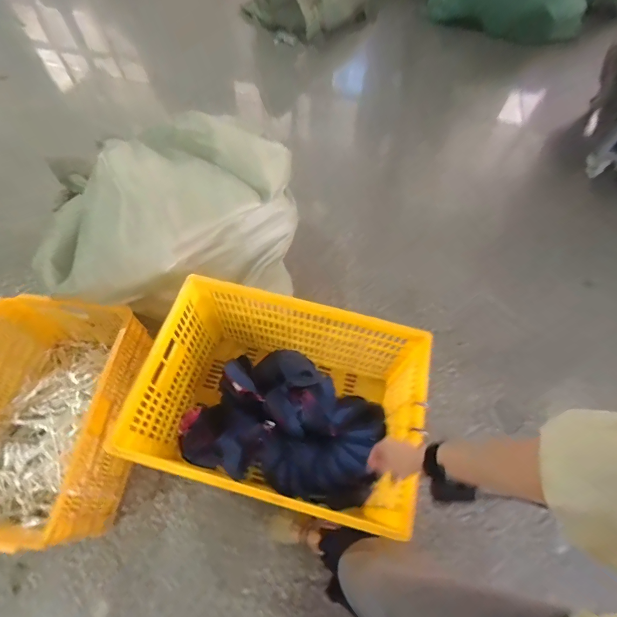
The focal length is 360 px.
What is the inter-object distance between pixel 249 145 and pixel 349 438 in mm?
910

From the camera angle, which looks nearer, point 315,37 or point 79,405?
point 79,405

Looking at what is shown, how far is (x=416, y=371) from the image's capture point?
95.1 centimetres

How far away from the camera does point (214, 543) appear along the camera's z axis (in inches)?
41.30

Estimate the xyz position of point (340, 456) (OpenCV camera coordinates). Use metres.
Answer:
(0.082, 0.379, 0.915)

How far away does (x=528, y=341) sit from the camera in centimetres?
154.3

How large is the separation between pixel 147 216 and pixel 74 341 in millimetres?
633

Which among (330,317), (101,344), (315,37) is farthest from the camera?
(315,37)

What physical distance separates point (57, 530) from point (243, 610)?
0.540 metres

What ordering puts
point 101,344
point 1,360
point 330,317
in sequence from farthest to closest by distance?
point 101,344, point 1,360, point 330,317

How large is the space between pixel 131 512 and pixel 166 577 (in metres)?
0.205

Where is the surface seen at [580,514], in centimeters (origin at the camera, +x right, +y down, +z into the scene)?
(24.1, 18.2, 31.7)

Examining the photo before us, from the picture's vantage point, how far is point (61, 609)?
96.5cm

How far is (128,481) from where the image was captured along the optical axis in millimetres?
1100

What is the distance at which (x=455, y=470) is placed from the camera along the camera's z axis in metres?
0.507

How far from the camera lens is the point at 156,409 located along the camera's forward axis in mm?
939

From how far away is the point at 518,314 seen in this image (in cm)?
151.9

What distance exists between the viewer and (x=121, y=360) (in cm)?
103.2

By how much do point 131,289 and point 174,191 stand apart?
0.968 ft

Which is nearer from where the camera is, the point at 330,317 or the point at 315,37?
the point at 330,317

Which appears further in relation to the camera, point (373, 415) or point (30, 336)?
point (30, 336)

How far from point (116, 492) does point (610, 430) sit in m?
1.184

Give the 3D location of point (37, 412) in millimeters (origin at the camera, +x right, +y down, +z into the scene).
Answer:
(-834, 321, 1100)
